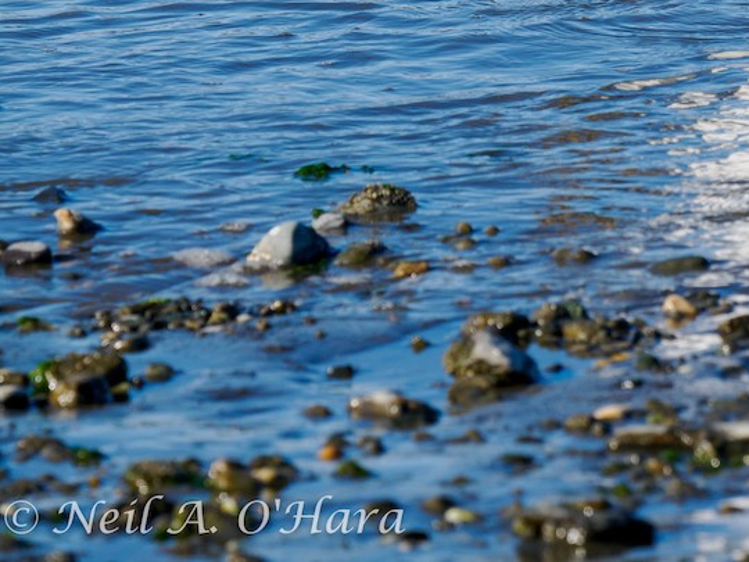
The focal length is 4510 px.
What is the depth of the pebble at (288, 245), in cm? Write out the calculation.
Edges: (245, 262), (327, 241)
Actual size: about 20.5 cm
Size in the image = sqrt((327 - 245)^2 + (262 - 241)^2) = 85 px
Distance = focal length * actual size / size in the image = 4510 * 20.5 / 85 = 1087.7 cm
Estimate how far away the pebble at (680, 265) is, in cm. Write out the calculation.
Edges: (650, 268), (710, 261)
Actual size: about 14.3 cm
Size in the image = sqrt((710 - 650)^2 + (268 - 261)^2) = 60 px
Distance = focal length * actual size / size in the image = 4510 * 14.3 / 60 = 1074.9 cm
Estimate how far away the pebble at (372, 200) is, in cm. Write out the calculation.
Edges: (337, 208), (416, 203)
Actual size: about 20.4 cm
Size in the image = sqrt((416 - 337)^2 + (208 - 203)^2) = 79 px
Distance = focal length * actual size / size in the image = 4510 * 20.4 / 79 = 1164.6 cm
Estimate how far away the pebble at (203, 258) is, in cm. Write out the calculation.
Edges: (171, 257), (235, 261)
Actual size: about 15.8 cm
Size in the image = sqrt((235 - 171)^2 + (261 - 257)^2) = 64 px
Distance = focal length * actual size / size in the image = 4510 * 15.8 / 64 = 1113.4 cm
